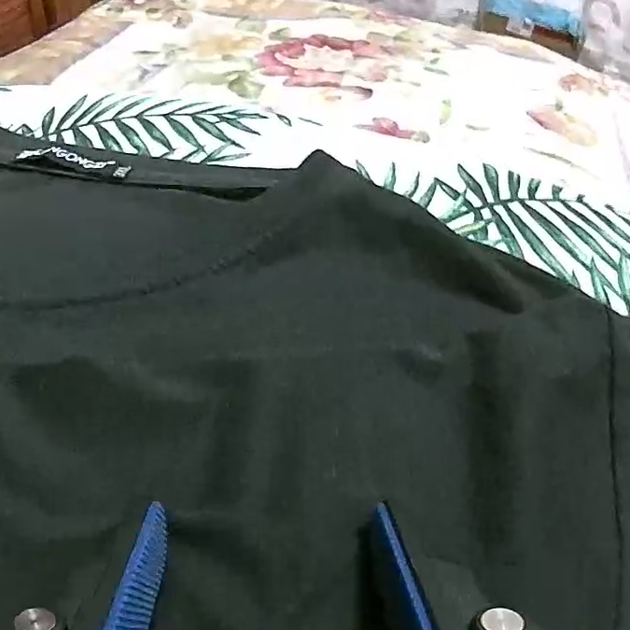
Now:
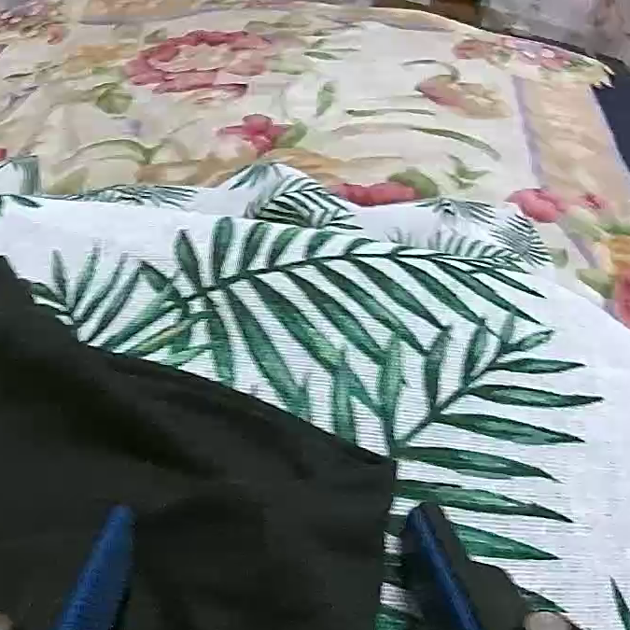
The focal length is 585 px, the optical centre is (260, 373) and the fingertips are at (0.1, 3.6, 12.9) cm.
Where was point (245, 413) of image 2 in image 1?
[549, 291]
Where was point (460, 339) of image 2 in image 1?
out of view
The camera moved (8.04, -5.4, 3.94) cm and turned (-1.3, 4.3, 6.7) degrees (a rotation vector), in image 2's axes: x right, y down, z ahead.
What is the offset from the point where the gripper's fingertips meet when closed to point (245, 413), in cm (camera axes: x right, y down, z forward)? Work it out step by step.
In image 1: (549, 291)
Lens distortion: too large to triangulate
Estimated depth ≈ 14.0 cm
Right of the camera = (x − centre x) × depth / focal length = (245 − 260) × 14.0 / 585 = -0.4 cm
Down from the camera = (y − centre y) × depth / focal length = (413 − 373) × 14.0 / 585 = 1.0 cm
From the fingertips = (right, down, depth) − fingertips = (-0.4, 1.0, 14.0) − (0.1, 3.6, 12.9) = (-0.5, -2.6, 1.1) cm
Between the fingers? no
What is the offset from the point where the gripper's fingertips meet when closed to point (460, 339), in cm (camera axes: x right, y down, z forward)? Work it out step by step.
In image 1: out of view, so can't triangulate
Estimated depth ≈ 15.9 cm
Right of the camera ≈ 5.7 cm
Down from the camera ≈ -1.0 cm
From the fingertips = (right, down, depth) − fingertips = (5.7, -1.0, 15.9) − (0.1, 3.6, 12.9) = (5.6, -4.6, 3.0) cm
Between the fingers? no
